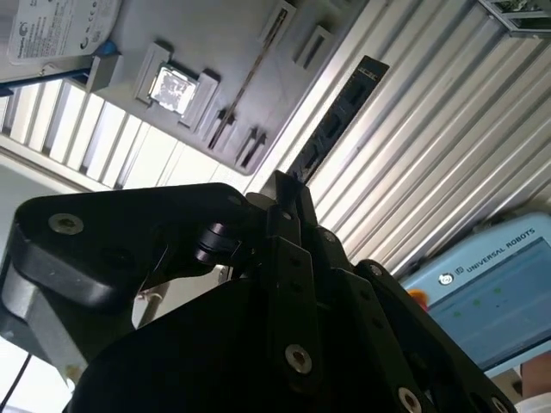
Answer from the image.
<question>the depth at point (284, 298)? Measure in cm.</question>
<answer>7.6 centimetres</answer>
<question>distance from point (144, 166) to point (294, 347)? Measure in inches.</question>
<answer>13.3 inches</answer>
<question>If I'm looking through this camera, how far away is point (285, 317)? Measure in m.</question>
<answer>0.070 metres</answer>
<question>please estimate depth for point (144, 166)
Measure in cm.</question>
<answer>36.4 centimetres</answer>
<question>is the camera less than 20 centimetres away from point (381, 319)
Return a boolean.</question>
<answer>true</answer>
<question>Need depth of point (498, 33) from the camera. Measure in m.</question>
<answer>0.298 metres</answer>
